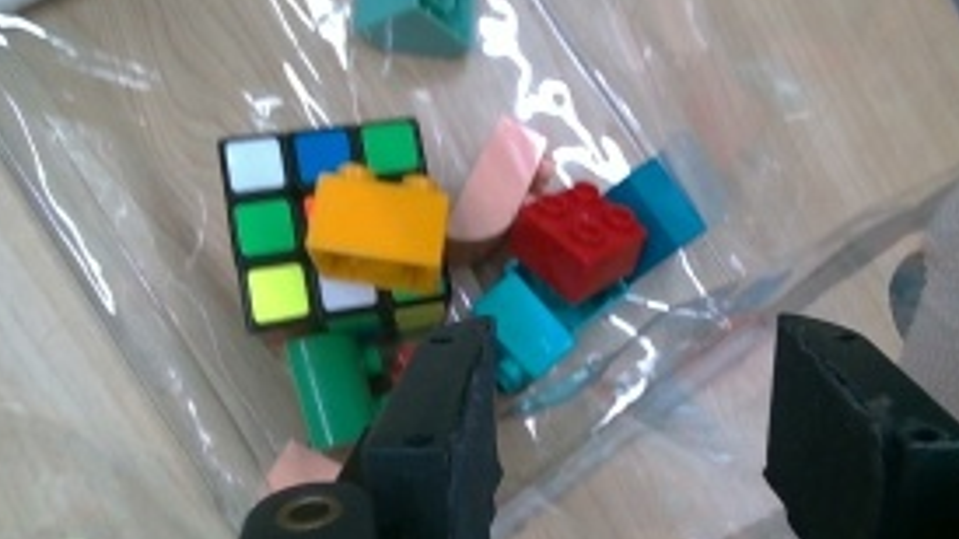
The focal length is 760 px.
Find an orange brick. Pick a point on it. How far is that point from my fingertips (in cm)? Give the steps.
Where the fingertips would meet: at (633, 366), depth ≈ 11.2 cm
Orange brick: at (376, 229), depth ≈ 18.2 cm
Ahead = object depth - fingertip depth = 18.2 - 11.2 = 7.0 cm
Right of the fingertips ≈ -5.6 cm
Down from the fingertips ≈ -2.9 cm
Straight-line distance = √(ahead² + right² + down²) = √(7.0² + (-5.6)² + (-2.9)²) = 9.4 cm
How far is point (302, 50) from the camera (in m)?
0.28
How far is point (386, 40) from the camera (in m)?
0.28
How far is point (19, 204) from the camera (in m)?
0.25
